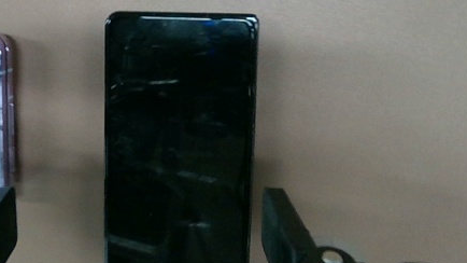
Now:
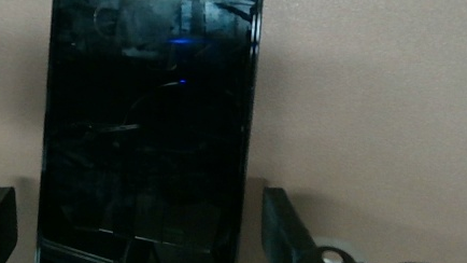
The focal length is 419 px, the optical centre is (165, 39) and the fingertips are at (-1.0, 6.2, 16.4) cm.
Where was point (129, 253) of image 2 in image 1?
[169, 238]
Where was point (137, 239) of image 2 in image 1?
[175, 224]
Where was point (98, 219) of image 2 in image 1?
[147, 207]
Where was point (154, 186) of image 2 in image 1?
[186, 182]
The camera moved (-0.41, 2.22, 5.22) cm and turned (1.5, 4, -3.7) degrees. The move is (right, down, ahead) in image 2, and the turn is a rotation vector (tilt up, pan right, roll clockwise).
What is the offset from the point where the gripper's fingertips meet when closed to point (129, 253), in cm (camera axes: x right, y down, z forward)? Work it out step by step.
Same point in image 1: (169, 238)
Lens distortion: small
Corrected for the turn = (169, 238) rotated by (-1.5, -4, 3.7) degrees = (126, 251)
Shift in x = 126 - 129 = -3 px, too small to triangulate
Estimated depth ≈ 14.5 cm
Right of the camera = (x - centre x) * depth / focal length = (129 - 165) * 14.5 / 419 = -1.2 cm
Down from the camera = (y - centre y) * depth / focal length = (253 - 39) * 14.5 / 419 = 7.4 cm
Offset = (right, down, depth) - fingertips = (-1.2, 7.4, 14.5) - (-1.0, 6.2, 16.4) = (-0.2, 1.2, -1.9) cm
Would closing now pinch that exact spot? maybe
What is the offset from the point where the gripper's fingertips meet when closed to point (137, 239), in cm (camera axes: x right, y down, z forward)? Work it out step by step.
Same point in image 1: (175, 224)
Lens distortion: small
Corrected for the turn = (175, 224) rotated by (-1.5, -4, 3.7) degrees = (133, 237)
Shift in x = 133 - 137 = -4 px, too small to triangulate
Estimated depth ≈ 14.5 cm
Right of the camera = (x - centre x) * depth / focal length = (137 - 165) * 14.5 / 419 = -1.0 cm
Down from the camera = (y - centre y) * depth / focal length = (239 - 39) * 14.5 / 419 = 6.9 cm
Offset = (right, down, depth) - fingertips = (-1.0, 6.9, 14.5) - (-1.0, 6.2, 16.4) = (0.0, 0.7, -1.9) cm
Would closing now pinch that exact spot? yes
